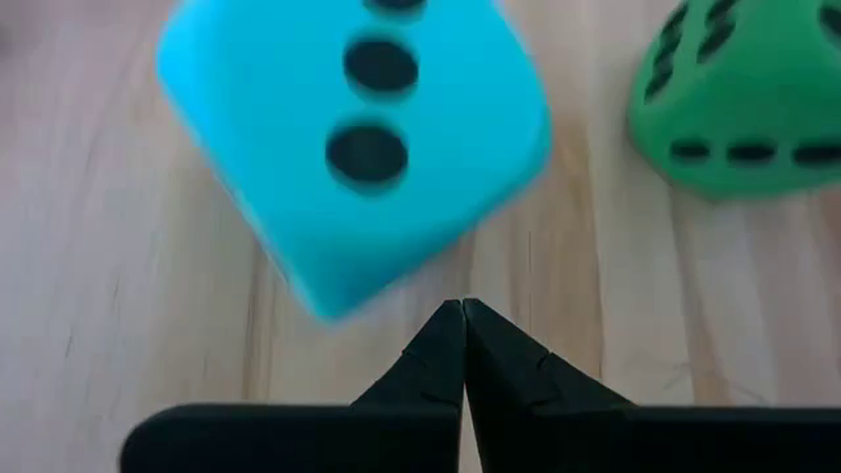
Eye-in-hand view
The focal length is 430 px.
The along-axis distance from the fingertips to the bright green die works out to 71 millimeters.
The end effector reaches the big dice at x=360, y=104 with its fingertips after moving 23 millimeters left, 52 millimeters up and 4 millimeters back.
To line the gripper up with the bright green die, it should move 107 millimeters right and 47 millimeters up.
